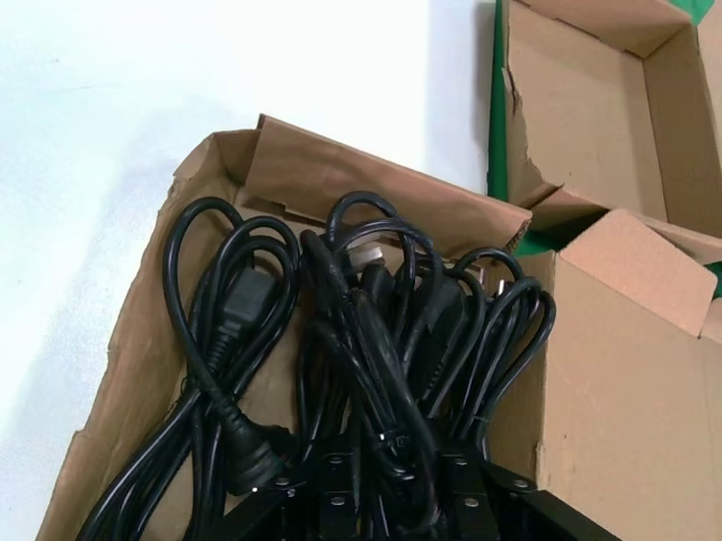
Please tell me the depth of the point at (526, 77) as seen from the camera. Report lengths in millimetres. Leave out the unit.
388
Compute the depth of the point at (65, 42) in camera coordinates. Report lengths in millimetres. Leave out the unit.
276
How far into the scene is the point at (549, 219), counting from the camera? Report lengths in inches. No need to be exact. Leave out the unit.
12
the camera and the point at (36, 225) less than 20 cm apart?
no
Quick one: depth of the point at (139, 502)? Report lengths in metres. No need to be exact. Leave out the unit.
0.20
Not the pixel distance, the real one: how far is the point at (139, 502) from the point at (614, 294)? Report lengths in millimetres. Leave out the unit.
326
